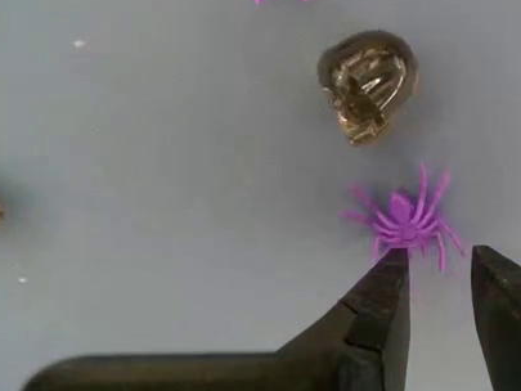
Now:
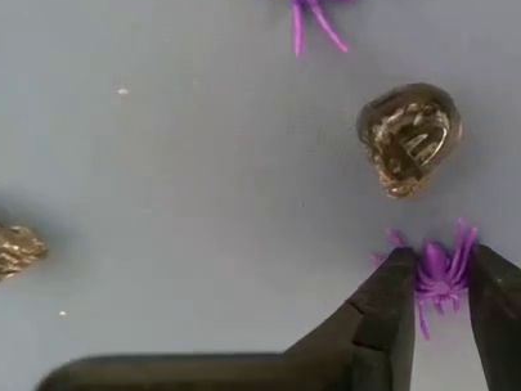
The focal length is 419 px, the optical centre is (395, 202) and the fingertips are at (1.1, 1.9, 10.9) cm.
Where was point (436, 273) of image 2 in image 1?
[402, 218]
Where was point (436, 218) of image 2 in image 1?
[398, 163]
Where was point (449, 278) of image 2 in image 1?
[415, 222]
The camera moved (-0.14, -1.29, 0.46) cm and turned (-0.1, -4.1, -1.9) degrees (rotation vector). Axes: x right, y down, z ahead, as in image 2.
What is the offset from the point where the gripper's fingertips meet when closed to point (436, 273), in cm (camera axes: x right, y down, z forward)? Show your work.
In image 1: (402, 218)
Lens distortion: small
With the camera's turn undone = (402, 218) rotated by (0.1, 4.1, 1.9) degrees = (432, 218)
Shift in y = 218 - 273 = -55 px
Pixels from centre = 218 - 202 = 16 px
Depth = (focal length * move down - pixels from centre * move ahead) / shift = (419 * (-1.29) - 16 * 0.46) / (-55) = (-540.51 - 7.36) / (-55) = -547.87 / (-55) = 10.0 cm
Right of the camera = (x - centre x) * depth / focal length = (436 - 395) * 10.0 / 419 = 1.0 cm
Down from the camera = (y - centre y) * depth / focal length = (273 - 202) * 10.0 / 419 = 1.7 cm
Offset = (right, down, depth) - fingertips = (1.0, 1.7, 10.0) - (1.1, 1.9, 10.9) = (-0.1, -0.2, -0.9) cm
Between the fingers? yes
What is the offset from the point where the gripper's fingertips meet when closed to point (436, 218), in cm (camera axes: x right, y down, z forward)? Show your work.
In image 1: (398, 163)
Lens distortion: small
With the camera's turn undone = (398, 163) rotated by (0.1, 4.1, 1.9) degrees = (429, 163)
Shift in y = 163 - 218 = -55 px
Pixels from centre = 163 - 202 = -39 px
Depth = (focal length * move down - pixels from centre * move ahead) / shift = (419 * (-1.29) - (-39) * 0.46) / (-55) = (-540.51 - (-17.94)) / (-55) = -522.57 / (-55) = 9.5 cm
Right of the camera = (x - centre x) * depth / focal length = (436 - 395) * 9.5 / 419 = 0.9 cm
Down from the camera = (y - centre y) * depth / focal length = (218 - 202) * 9.5 / 419 = 0.4 cm
Offset = (right, down, depth) - fingertips = (0.9, 0.4, 9.5) - (1.1, 1.9, 10.9) = (-0.2, -1.5, -1.4) cm
Between the fingers? no
